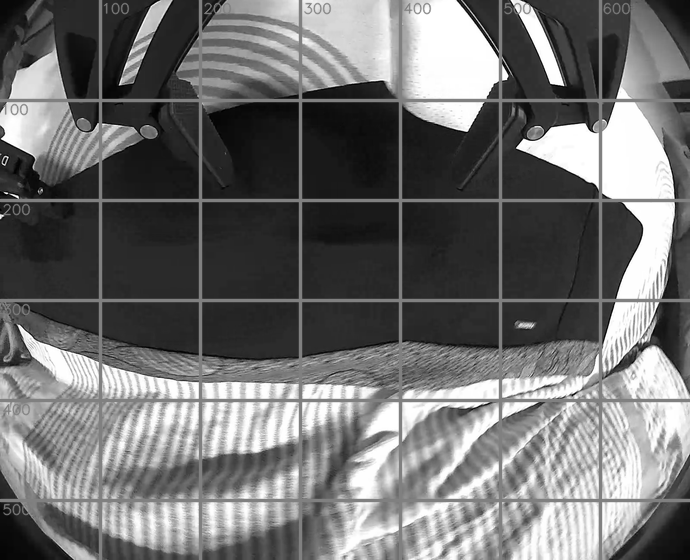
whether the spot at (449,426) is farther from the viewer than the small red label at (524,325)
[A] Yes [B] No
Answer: A
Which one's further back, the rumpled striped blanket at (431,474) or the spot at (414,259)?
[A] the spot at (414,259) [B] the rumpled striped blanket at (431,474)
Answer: B
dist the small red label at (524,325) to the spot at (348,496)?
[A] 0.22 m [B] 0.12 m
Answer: A
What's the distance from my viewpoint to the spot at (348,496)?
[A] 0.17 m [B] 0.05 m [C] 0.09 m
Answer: A
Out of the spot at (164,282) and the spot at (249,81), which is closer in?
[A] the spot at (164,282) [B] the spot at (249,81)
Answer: B
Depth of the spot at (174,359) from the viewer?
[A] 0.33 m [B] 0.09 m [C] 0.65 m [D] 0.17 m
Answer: D
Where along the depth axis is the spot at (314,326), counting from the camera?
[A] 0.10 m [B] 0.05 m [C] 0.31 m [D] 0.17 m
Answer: D
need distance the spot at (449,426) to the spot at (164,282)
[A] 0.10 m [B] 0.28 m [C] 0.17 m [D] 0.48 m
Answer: B
